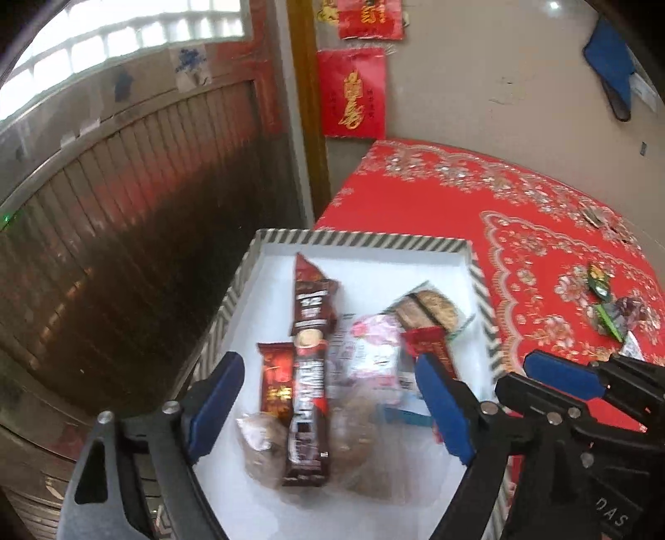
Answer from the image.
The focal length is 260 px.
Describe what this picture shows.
Black gripper jaws reach towards a white box with a striped rim holding assorted snack packets, beside a patterned red cloth and a metal door.

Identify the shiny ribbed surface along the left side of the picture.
A metal door

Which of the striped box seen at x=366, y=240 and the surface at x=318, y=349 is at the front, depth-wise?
surface at x=318, y=349

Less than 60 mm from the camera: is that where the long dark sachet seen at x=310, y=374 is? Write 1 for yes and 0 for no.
0

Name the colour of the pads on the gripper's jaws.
The pads on the gripper's jaws are blue.

